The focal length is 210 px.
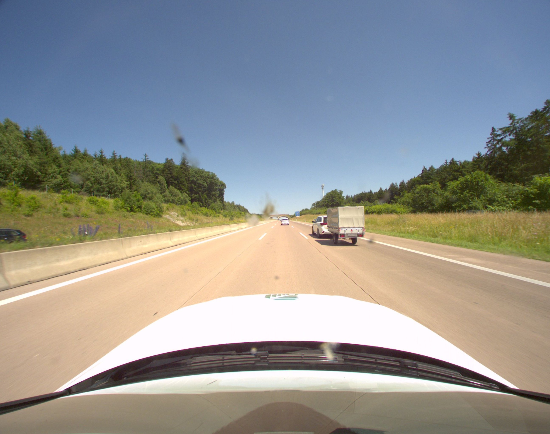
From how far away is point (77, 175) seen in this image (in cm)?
5115

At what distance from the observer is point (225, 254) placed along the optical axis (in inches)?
343

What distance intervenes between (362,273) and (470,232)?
11918 mm

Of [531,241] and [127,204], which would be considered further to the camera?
[127,204]

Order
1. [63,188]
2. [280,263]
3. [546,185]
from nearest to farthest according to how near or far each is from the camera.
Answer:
[280,263], [546,185], [63,188]

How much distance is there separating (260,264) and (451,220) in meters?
16.0

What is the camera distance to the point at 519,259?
6864mm

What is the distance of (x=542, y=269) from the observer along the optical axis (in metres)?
5.56

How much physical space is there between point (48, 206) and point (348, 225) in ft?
153

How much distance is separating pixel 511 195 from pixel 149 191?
98.1 m

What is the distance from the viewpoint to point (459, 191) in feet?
123

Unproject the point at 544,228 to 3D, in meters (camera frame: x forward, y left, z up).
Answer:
(9.62, -12.41, -0.57)

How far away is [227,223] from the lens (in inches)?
998

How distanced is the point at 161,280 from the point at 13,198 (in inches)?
1607

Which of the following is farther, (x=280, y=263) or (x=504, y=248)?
(x=504, y=248)

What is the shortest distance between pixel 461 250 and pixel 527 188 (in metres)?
21.4

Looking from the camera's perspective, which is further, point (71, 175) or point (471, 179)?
point (71, 175)

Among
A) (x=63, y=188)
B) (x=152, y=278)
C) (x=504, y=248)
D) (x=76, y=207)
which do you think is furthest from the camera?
(x=63, y=188)

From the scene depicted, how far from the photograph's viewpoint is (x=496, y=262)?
21.4 feet

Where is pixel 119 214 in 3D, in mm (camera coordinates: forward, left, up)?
(43844, 33844, 288)

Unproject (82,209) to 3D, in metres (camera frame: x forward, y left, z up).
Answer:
(37.99, 36.29, 1.14)

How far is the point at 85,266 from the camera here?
6491 mm

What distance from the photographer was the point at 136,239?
29.9ft
